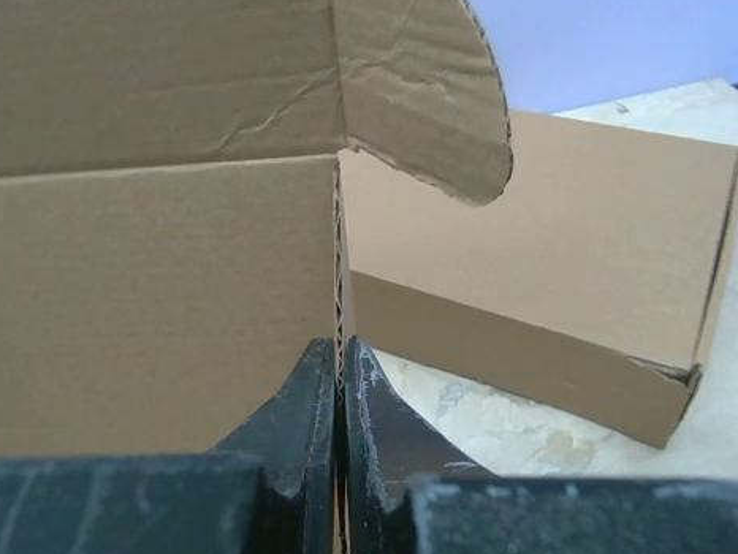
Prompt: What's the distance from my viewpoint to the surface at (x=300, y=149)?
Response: 14.6 centimeters.

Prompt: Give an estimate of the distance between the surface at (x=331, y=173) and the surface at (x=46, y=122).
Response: 6.9 centimeters.

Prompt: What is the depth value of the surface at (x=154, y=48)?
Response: 13.5 centimeters.

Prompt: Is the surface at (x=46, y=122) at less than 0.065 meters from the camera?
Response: No.

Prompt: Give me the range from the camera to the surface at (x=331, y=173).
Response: 14.7 centimeters.

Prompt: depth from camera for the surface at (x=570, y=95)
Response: 54.2 centimeters.

